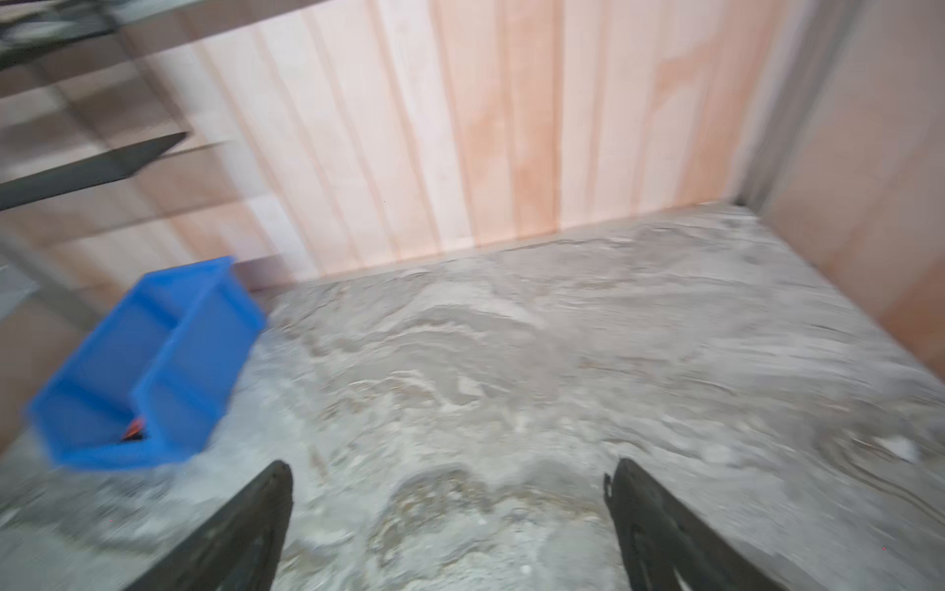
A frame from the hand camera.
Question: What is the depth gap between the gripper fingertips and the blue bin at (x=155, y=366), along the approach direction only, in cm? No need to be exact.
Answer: 22

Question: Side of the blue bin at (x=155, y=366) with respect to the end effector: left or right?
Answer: left

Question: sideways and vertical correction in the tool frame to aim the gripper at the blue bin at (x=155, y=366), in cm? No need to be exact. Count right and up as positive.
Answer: -30, -13

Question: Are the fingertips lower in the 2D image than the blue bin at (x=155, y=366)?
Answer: yes

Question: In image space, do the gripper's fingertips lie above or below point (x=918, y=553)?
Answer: above

